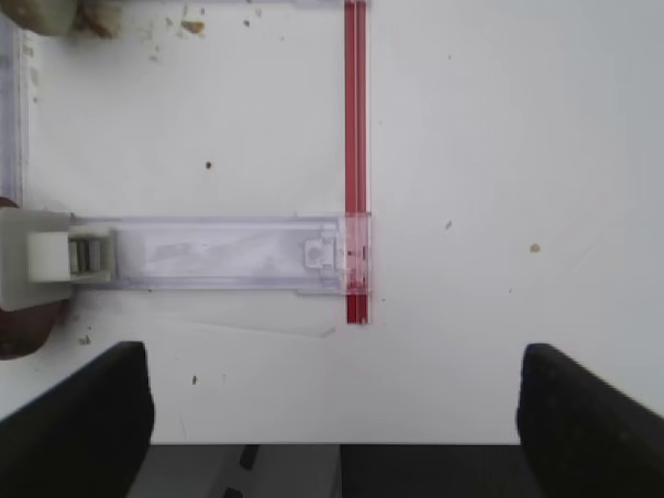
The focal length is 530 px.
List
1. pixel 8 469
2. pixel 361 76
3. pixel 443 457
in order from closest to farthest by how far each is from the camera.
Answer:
pixel 8 469 < pixel 361 76 < pixel 443 457

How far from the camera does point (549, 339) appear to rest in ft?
0.855

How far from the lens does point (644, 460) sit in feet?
0.246

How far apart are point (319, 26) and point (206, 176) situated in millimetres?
90

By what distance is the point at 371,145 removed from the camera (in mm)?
257

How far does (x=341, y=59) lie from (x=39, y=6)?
127mm

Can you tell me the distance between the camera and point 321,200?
0.847 ft

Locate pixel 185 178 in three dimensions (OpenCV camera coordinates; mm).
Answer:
(-70, -34, 258)

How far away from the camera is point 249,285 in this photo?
0.259 meters

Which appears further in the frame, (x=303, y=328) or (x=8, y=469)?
(x=303, y=328)

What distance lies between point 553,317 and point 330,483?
14.2 centimetres

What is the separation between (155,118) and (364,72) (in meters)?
0.102

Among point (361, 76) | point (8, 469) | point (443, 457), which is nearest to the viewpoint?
point (8, 469)

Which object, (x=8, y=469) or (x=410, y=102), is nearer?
(x=8, y=469)

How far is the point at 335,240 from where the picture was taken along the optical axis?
0.844 feet

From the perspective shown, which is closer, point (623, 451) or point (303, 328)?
point (623, 451)

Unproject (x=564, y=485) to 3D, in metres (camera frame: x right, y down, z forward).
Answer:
(0.042, 0.043, 0.100)

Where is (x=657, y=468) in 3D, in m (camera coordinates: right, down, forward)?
(0.043, 0.029, 0.072)

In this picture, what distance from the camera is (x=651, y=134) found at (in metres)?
0.257

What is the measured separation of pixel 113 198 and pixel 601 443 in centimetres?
23.3

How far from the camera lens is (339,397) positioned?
262 mm

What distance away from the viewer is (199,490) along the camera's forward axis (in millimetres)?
283

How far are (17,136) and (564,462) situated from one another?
0.265 metres
